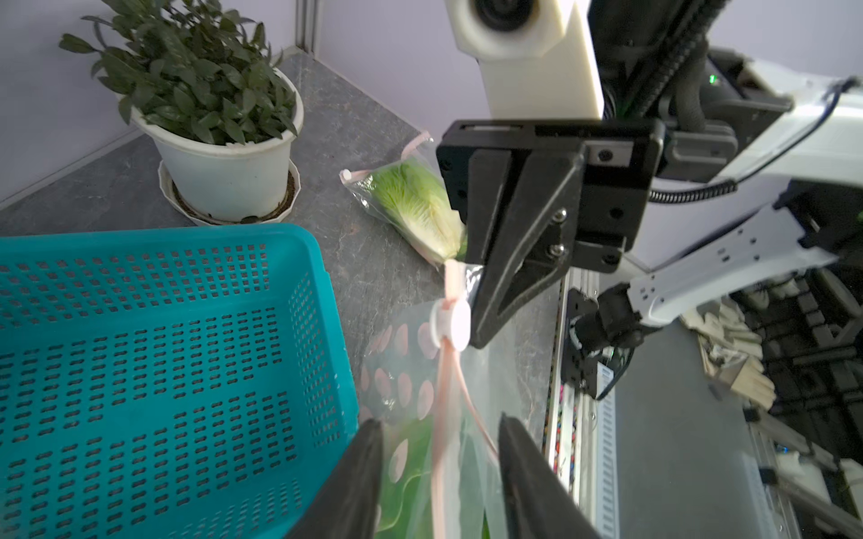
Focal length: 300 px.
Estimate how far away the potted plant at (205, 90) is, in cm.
29.0
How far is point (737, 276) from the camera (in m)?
0.338
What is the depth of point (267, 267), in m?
0.353
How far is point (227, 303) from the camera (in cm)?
36.5
